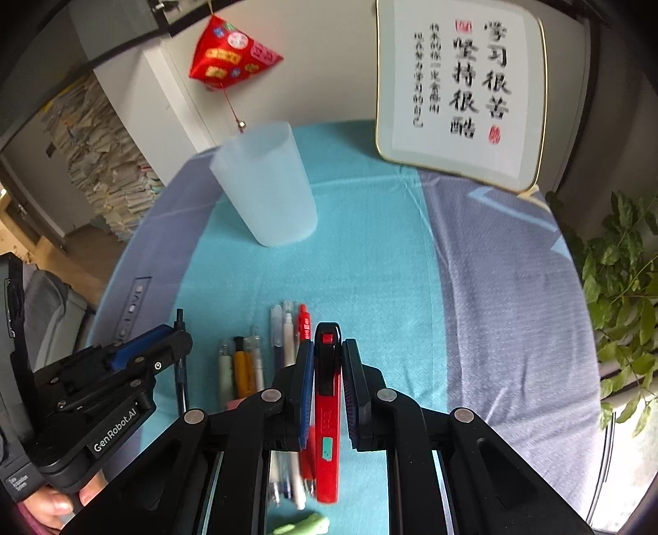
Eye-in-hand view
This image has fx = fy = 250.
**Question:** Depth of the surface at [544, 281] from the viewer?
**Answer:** 16.0 centimeters

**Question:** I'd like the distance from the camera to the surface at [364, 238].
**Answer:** 22.2 centimeters

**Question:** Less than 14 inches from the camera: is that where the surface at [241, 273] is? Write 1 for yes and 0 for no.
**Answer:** 1

